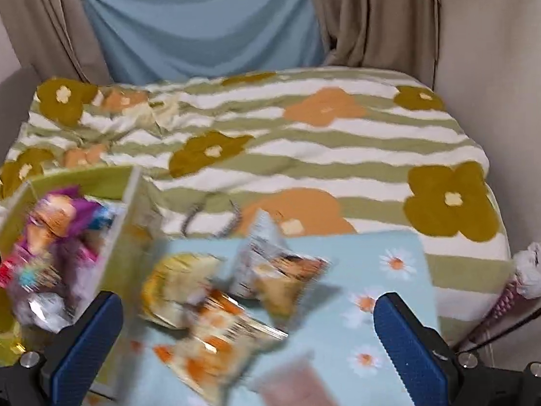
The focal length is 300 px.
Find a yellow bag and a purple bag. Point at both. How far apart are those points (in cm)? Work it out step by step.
Yellow bag: at (173, 282), depth ≈ 31.4 cm
Purple bag: at (61, 219), depth ≈ 33.6 cm
Difference across the image ≈ 17.6 cm
Depth difference = 33.6 - 31.4 = 2.2 cm
Distance = sqrt(difference across the image^2 + depth difference^2) = sqrt(17.6^2 + 2.2^2) = 17.7 cm
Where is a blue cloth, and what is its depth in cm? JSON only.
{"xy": [207, 21], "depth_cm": 128.7}
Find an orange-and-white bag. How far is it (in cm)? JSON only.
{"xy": [217, 336], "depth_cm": 28.8}
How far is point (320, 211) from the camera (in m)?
0.68
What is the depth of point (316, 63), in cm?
142.0
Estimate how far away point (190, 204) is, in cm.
76.2
